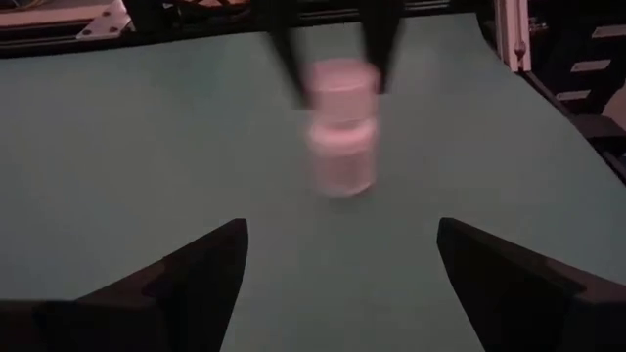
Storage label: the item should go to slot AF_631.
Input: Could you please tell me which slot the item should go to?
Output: The item should go to slot AF_631.
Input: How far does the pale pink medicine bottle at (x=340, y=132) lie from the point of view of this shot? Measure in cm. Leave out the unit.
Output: 17.3
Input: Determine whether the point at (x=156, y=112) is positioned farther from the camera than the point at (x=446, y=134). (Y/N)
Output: Y
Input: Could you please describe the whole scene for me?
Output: A small, pale pinkish bottle-like object, blurred by motion, is held between two dark fingers above a plain grey-green surface. Two black gripper jaws reach in from the lower corners of the view. Dark equipment and metal framing can be seen along the far edge of the surface.
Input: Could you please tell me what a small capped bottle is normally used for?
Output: It is normally used for storing small amounts of things such as pills or liquids.
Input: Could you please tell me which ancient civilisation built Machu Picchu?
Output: The Inca civilisation
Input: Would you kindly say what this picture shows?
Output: It shows a robot gripper's view of a workspace where a small, pale object is being held over a grey-green surface.
